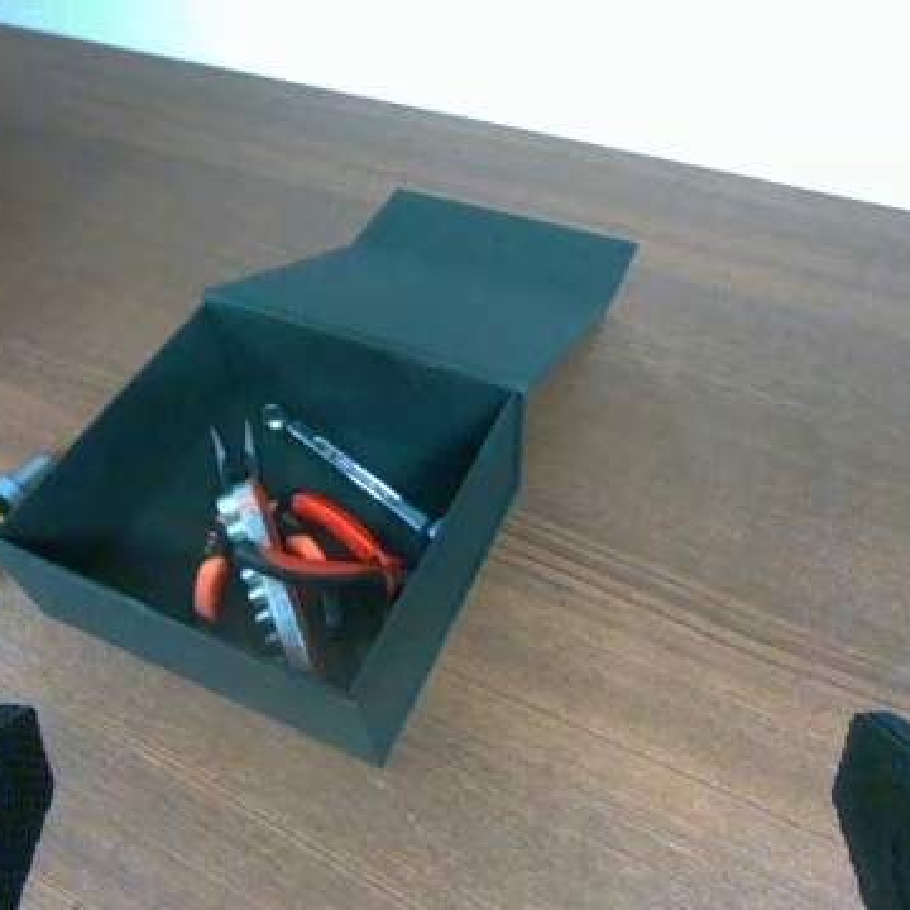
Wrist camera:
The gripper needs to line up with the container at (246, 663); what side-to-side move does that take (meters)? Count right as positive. -0.08
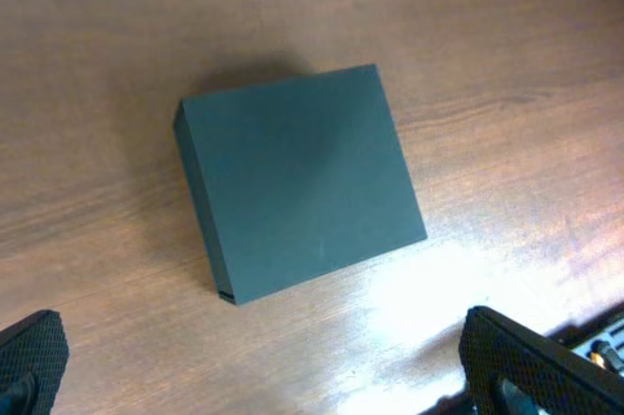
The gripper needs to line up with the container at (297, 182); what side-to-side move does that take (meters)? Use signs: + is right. 0.03
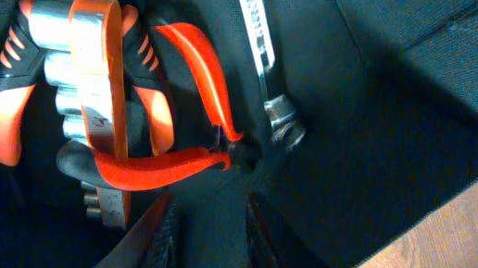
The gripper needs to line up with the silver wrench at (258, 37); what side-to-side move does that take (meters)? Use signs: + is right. 0.02
